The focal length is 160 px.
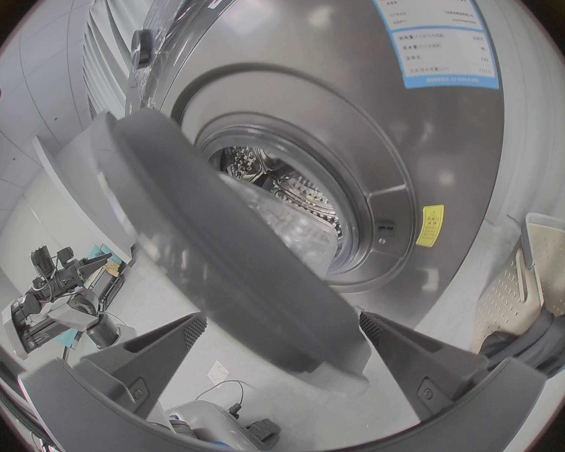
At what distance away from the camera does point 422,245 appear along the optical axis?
13.9 cm

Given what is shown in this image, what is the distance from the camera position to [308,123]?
0.406 ft

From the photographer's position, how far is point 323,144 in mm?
132

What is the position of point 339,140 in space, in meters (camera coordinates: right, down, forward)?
(0.046, -0.069, 0.121)

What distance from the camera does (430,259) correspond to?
5.62 inches

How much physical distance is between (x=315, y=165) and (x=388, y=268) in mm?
167

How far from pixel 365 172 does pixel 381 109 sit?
5.4 centimetres

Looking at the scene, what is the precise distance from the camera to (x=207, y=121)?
174mm

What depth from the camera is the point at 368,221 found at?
0.550ft

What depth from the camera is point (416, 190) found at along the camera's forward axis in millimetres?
109

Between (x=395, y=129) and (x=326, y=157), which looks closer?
(x=395, y=129)

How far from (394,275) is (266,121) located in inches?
9.66

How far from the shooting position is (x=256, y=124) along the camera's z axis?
0.490 ft

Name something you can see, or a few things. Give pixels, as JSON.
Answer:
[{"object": "drum", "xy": [279, 183]}, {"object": "clothes", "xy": [538, 346]}]

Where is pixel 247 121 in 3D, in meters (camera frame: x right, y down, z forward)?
(-0.035, -0.107, 0.151)

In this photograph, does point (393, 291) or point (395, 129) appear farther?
point (393, 291)

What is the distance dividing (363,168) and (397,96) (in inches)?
2.48

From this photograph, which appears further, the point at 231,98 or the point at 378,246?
the point at 378,246
